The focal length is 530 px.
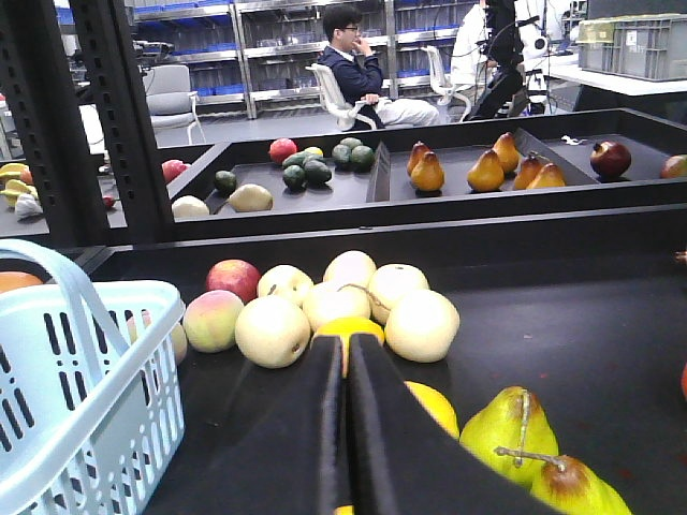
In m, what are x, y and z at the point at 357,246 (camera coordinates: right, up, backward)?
(0.029, -0.008, -0.817)

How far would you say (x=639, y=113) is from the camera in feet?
4.66

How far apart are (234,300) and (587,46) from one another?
2399 millimetres

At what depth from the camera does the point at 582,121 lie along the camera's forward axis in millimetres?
1510

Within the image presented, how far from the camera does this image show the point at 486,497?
0.06 meters

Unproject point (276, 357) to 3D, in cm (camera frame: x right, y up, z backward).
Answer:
(-7.0, -13.0, -59.1)

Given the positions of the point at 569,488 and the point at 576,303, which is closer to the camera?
the point at 569,488

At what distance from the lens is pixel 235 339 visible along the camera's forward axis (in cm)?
61.1

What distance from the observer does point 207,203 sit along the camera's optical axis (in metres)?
1.25

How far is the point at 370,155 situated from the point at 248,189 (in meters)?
0.43

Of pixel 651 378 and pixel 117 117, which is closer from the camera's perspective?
pixel 651 378

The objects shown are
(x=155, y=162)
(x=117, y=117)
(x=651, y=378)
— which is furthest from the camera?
(x=155, y=162)

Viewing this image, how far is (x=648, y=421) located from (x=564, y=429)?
0.08 meters

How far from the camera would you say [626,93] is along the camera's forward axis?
1855 mm

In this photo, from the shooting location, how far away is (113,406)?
1.231 ft

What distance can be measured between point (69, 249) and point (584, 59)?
242.2 cm

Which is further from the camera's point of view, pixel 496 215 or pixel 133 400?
pixel 496 215

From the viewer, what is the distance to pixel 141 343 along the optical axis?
1.309 feet

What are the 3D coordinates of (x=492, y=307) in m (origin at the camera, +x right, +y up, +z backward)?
(0.201, -0.087, -0.700)

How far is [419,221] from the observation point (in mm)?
910

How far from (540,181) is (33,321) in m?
0.83

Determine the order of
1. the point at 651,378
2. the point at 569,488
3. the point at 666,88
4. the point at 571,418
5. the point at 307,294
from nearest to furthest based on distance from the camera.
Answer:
the point at 569,488 < the point at 571,418 < the point at 651,378 < the point at 307,294 < the point at 666,88

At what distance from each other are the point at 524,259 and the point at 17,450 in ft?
2.24
